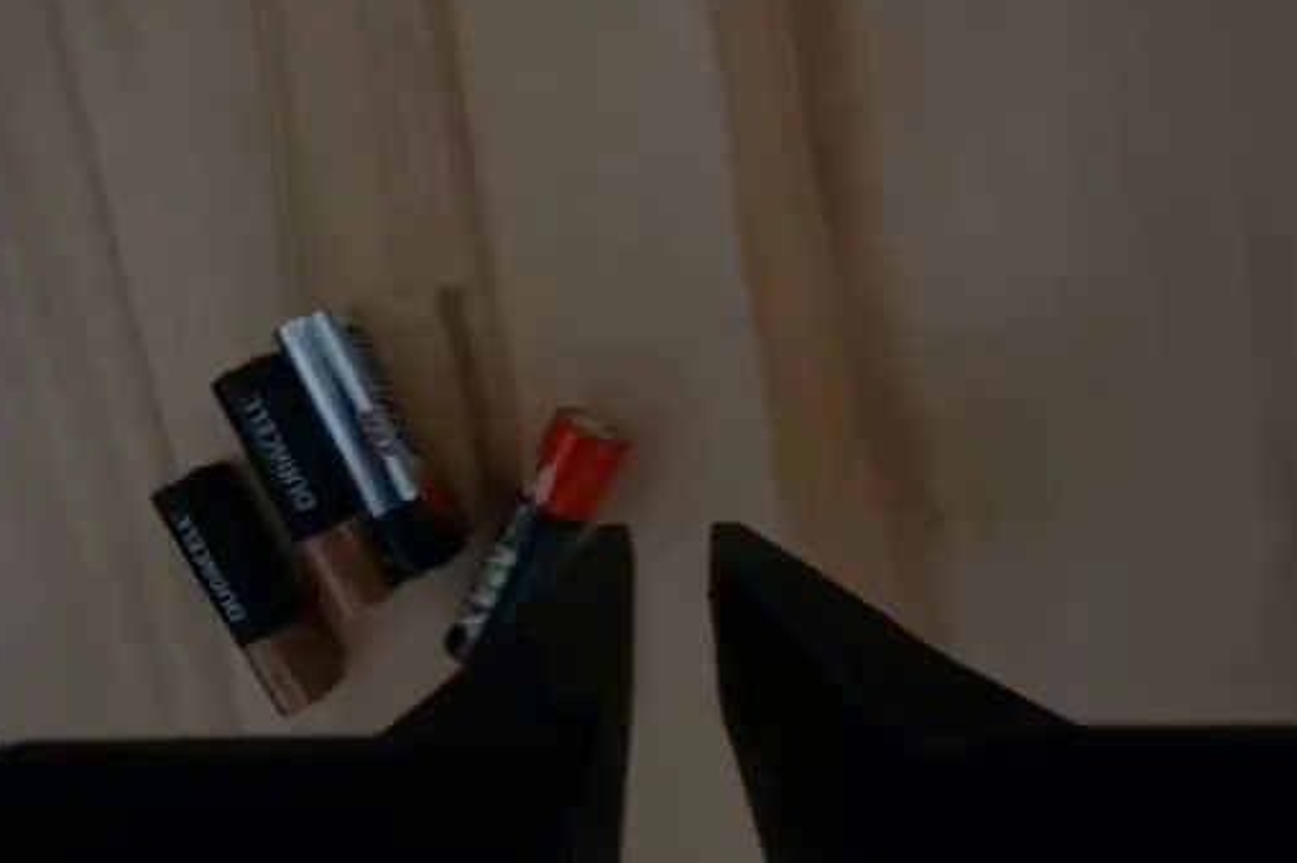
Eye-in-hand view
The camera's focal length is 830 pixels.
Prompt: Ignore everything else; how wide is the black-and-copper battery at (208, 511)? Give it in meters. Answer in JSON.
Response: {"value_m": 0.014}

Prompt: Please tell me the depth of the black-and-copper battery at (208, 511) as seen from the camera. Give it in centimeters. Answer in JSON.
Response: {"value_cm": 14.8}

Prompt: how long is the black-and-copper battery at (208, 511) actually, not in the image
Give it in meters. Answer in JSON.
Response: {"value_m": 0.048}

